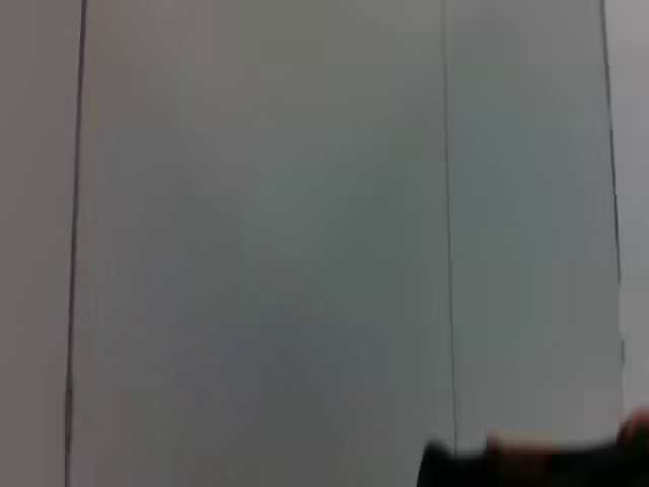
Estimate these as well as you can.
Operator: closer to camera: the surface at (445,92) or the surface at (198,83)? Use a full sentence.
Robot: Depth-wise, of the surface at (445,92) and the surface at (198,83), the nearer is the surface at (198,83).
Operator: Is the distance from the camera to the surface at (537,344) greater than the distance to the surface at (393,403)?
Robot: Yes.
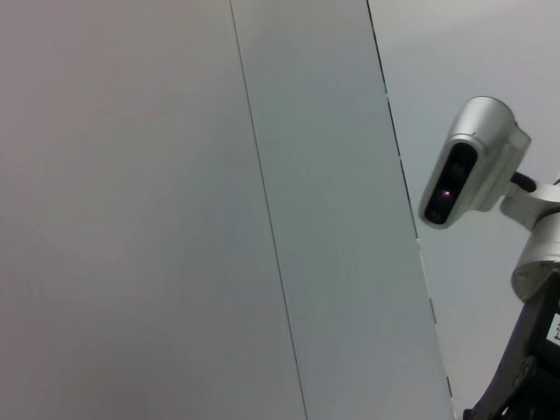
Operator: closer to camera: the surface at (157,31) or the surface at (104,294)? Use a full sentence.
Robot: Depth-wise, of the surface at (157,31) and the surface at (104,294), the nearer is the surface at (104,294).
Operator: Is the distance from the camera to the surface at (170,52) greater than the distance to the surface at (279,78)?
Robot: No.
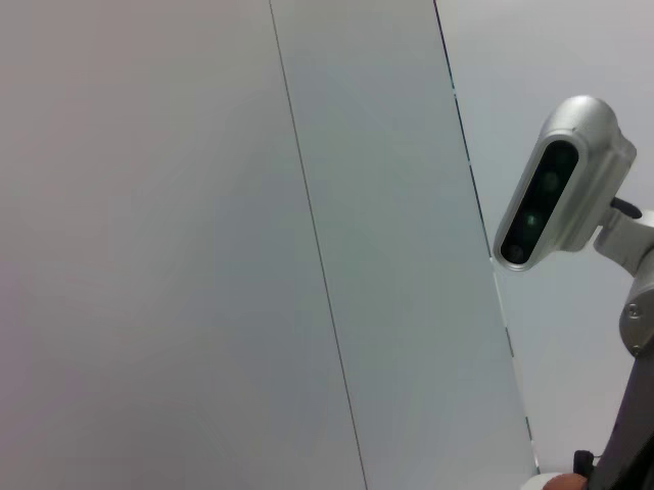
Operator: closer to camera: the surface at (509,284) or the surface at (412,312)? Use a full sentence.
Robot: Depth-wise, of the surface at (509,284) and the surface at (412,312), the nearer is the surface at (412,312).
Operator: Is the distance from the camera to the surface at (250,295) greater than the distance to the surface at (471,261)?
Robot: No.
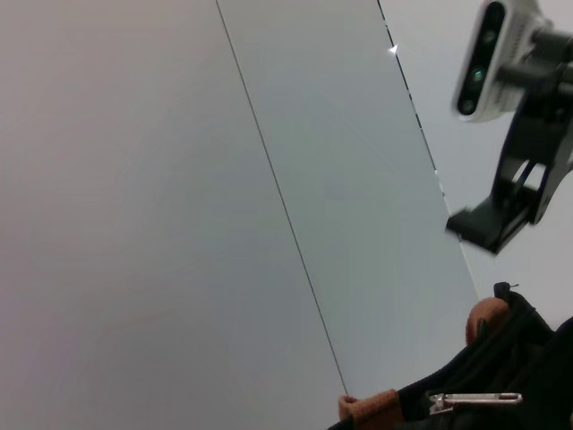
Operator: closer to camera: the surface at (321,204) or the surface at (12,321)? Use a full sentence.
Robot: Depth-wise, of the surface at (321,204) and the surface at (12,321), the nearer is the surface at (12,321).
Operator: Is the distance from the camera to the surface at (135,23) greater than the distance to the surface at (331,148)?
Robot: No.
